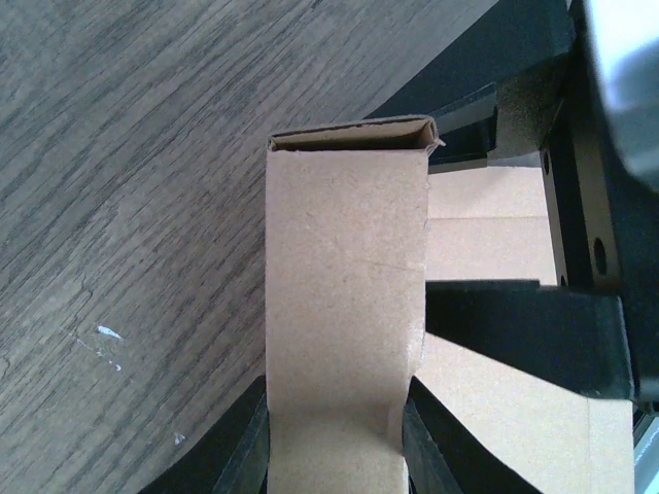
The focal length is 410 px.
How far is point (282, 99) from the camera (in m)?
0.20
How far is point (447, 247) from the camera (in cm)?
20.8
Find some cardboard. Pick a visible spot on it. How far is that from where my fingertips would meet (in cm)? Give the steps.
Where the fingertips would meet: pixel (336, 397), depth ≈ 9.5 cm
Cardboard: pixel (346, 185), depth ≈ 7.3 cm
Forward = object depth − fingertip depth = 7.3 − 9.5 = -2.2 cm
Right of the fingertips ≈ 0.2 cm
Down from the fingertips ≈ -4.6 cm
Straight-line distance = √(forward² + right² + down²) = √((-2.2)² + 0.2² + (-4.6)²) = 5.1 cm
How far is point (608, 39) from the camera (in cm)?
7.3
